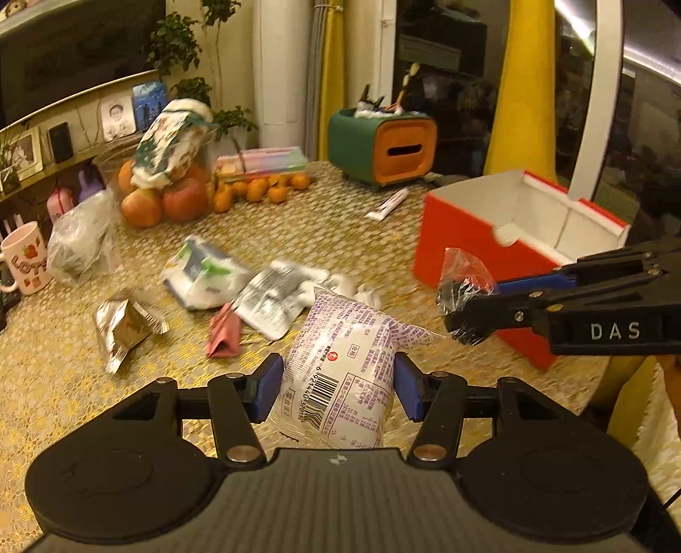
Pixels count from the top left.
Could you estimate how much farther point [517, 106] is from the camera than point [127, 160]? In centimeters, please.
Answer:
13
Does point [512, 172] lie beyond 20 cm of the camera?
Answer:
yes
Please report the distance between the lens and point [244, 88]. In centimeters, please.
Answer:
154
